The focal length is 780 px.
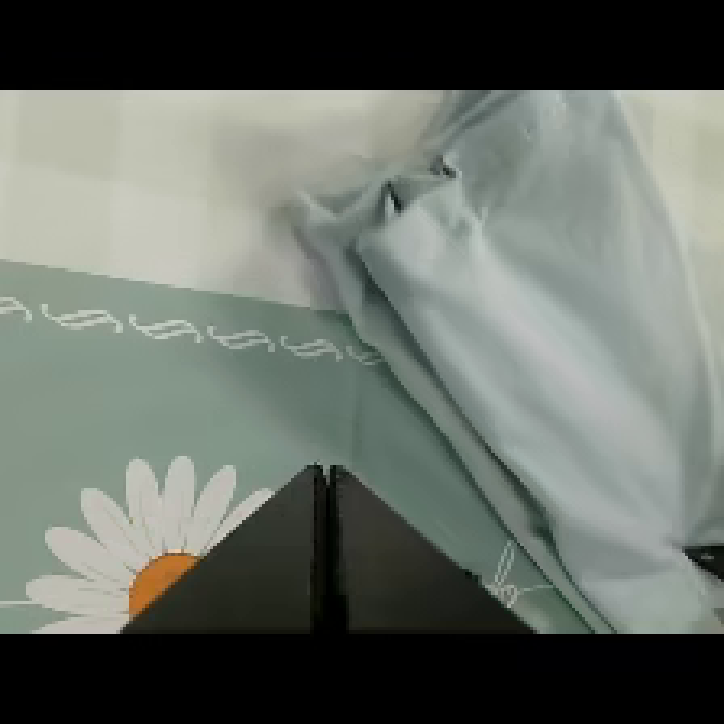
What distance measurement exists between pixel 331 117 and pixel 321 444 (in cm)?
15.3

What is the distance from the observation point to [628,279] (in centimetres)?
45.3

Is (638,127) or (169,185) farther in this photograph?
(638,127)

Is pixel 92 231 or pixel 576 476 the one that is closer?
pixel 92 231

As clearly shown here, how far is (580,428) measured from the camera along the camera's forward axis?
1.423 feet

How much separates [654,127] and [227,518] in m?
0.342

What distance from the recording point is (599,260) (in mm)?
443

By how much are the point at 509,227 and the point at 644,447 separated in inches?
6.19

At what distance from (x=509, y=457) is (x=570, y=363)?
0.219 feet

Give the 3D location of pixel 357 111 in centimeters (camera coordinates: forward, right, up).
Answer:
(37.1, 0.9, 12.6)

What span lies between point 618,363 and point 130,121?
0.296 meters

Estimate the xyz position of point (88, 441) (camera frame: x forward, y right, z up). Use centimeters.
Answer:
(31.1, -10.0, -2.7)

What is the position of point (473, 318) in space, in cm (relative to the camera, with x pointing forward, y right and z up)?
(40.1, 7.0, 2.9)

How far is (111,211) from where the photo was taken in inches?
12.47

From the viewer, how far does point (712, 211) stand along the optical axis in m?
0.489

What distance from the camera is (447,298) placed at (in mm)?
394

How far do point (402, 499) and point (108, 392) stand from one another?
15.1 centimetres

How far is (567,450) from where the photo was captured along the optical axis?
1.408 ft

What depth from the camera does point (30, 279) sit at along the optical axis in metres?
0.302

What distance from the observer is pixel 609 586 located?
44.1cm
